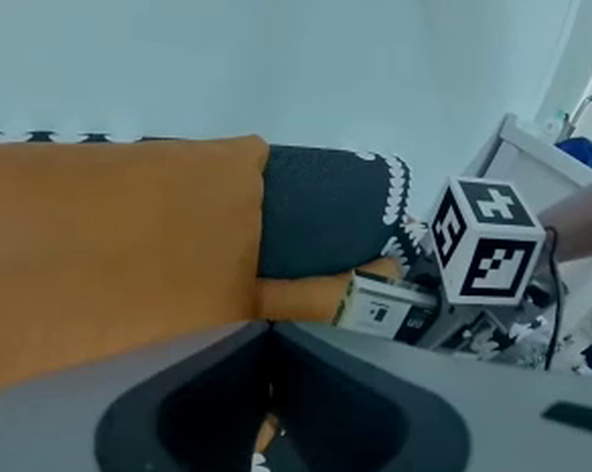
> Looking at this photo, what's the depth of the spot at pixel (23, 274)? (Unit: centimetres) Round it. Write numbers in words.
Nineteen centimetres
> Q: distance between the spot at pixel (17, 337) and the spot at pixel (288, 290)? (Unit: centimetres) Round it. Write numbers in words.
Thirty-four centimetres
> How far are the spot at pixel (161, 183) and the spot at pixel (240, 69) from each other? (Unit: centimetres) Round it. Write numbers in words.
Twenty centimetres
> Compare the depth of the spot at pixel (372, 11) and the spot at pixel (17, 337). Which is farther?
The spot at pixel (372, 11)
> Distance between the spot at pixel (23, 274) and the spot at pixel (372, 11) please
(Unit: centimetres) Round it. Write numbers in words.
Fifty-three centimetres
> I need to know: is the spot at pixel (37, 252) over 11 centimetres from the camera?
Yes
